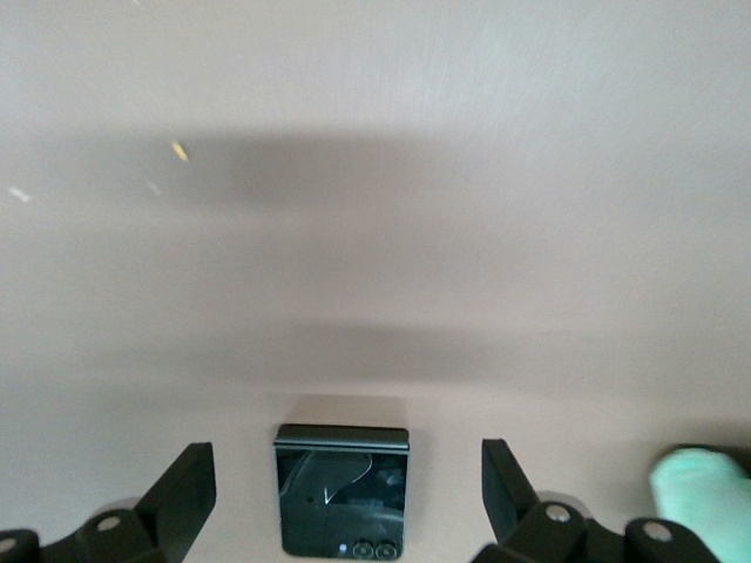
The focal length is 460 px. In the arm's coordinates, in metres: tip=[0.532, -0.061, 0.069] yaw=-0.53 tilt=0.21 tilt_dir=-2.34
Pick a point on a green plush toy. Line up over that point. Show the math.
Green plush toy: at (699, 487)
Spot straight below the gripper: (362, 358)
Error right in the picture ≈ 0.165 m
Error up in the picture ≈ -0.058 m
Picture right, in the arm's axes = (cos(yaw), sin(yaw)) = (cos(-0.53), sin(-0.53)) = (0.863, -0.506)
Picture up, in the arm's axes = (-sin(yaw), cos(yaw)) = (0.506, 0.863)
Move = error right × picture right + error up × picture up = 0.165 × (0.863, -0.506) + (-0.058) × (0.506, 0.863) = (0.113, -0.134) m
Target = tip + move = (0.532, -0.061) + (0.113, -0.134) = (0.645, -0.195) m
Length of the move = √(0.113² + (-0.134)²) = 0.175 m
Lined up before the move (within 0.02 m)? 0.175 ≥ 0.02, so no
